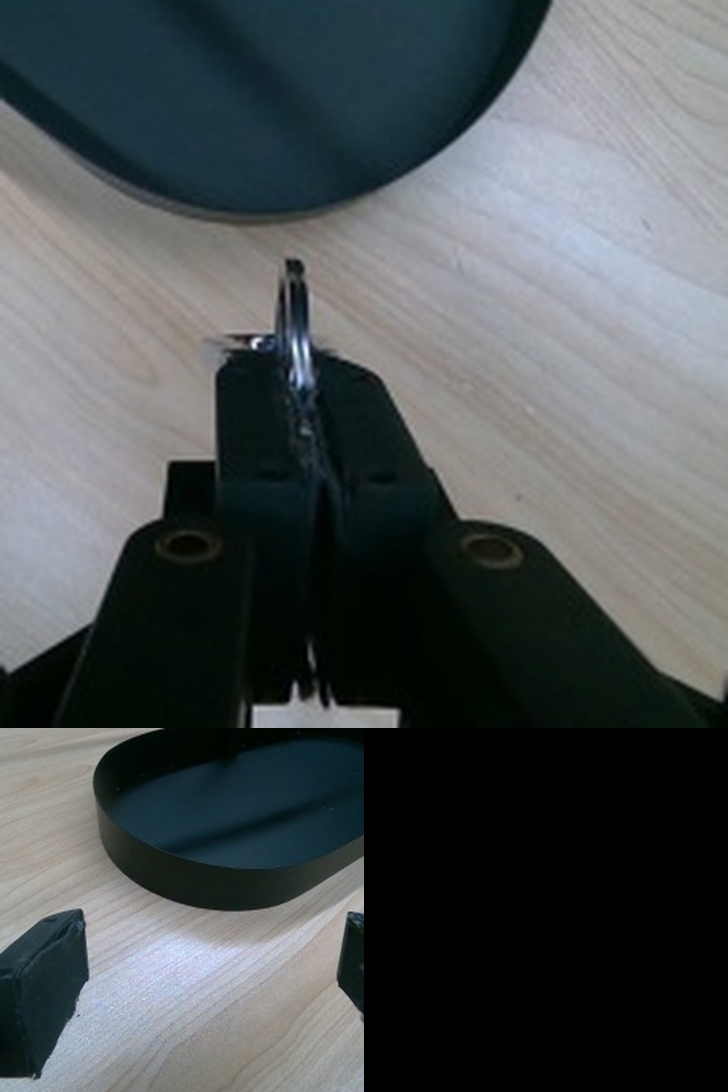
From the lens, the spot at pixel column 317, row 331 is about 233 millimetres away.
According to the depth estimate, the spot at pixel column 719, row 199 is 255 millimetres from the camera.
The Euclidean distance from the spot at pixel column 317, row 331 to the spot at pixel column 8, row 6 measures 124 millimetres.
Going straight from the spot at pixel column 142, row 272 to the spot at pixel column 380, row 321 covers 69 millimetres.
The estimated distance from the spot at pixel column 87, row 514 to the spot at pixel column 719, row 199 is 204 millimetres.
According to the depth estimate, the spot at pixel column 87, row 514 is 222 millimetres from the camera.
